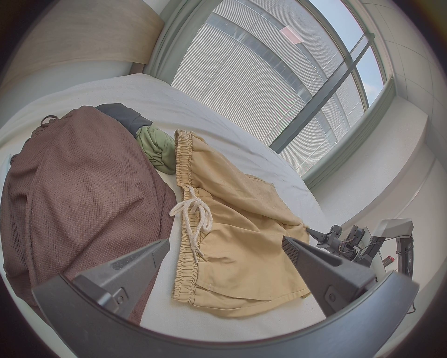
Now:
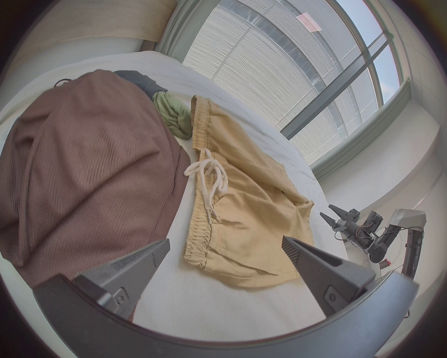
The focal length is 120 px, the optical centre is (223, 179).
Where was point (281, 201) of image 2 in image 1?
[270, 227]
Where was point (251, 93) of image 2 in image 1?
[239, 111]
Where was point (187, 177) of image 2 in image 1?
[173, 217]
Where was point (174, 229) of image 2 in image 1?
[163, 270]
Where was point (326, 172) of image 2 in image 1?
[319, 180]
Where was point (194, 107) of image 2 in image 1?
[177, 143]
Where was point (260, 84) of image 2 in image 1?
[247, 101]
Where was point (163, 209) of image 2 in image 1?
hidden
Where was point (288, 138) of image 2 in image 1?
[279, 152]
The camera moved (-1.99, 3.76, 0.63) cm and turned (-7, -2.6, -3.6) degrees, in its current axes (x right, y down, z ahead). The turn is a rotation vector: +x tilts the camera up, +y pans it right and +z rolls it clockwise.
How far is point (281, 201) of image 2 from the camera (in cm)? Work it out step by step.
Match in image 1: (270, 227)
Lens distortion: too large to triangulate
Depth by eye ≈ 27.2 cm
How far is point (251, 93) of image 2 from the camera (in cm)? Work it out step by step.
Match in image 1: (239, 111)
Lens distortion: too large to triangulate
Depth by eye ≈ 104.3 cm
